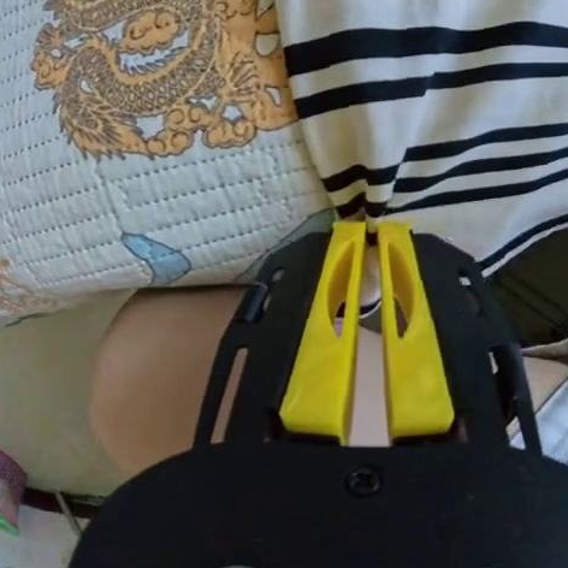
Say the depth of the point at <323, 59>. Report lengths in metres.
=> 0.109 m
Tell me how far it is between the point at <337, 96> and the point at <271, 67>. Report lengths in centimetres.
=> 2.9 cm
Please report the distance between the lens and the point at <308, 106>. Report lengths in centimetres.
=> 12.2 cm
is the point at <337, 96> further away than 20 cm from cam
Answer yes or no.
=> No
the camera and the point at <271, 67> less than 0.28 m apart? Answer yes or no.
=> Yes
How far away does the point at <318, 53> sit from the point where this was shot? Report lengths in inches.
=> 4.3 in
